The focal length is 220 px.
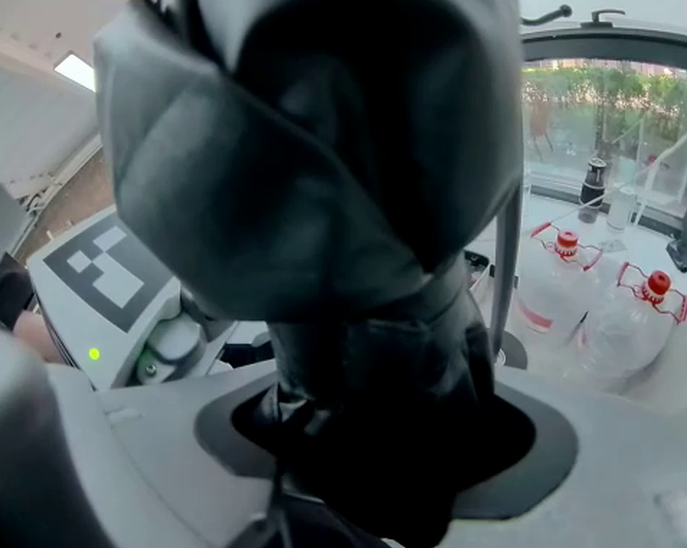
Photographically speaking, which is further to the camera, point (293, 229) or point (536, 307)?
point (536, 307)

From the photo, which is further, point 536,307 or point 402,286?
point 536,307

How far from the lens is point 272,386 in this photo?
0.08 m

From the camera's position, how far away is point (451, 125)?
0.04 meters

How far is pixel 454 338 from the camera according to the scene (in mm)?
64

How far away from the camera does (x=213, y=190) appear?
0.05 meters

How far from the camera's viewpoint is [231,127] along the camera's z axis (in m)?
0.05

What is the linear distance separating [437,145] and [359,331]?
2.15 inches

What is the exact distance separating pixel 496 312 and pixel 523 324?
28.9 centimetres

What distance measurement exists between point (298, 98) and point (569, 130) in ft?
3.60

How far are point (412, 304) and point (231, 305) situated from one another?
0.05 meters

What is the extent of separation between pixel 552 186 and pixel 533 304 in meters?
0.57

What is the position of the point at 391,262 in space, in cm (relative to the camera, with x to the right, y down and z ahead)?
(1.2, -0.3, 5.6)

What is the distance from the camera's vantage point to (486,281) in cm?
86.6

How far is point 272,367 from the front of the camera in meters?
0.10

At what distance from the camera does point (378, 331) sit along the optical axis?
0.204 ft

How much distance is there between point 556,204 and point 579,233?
0.21m

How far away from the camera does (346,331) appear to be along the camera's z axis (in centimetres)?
6.4

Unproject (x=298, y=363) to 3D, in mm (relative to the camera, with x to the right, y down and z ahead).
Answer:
(-15, 30, 71)

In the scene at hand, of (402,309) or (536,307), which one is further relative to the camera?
(536,307)

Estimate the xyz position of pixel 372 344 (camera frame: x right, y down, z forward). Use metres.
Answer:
(0.008, 0.021, 0.063)
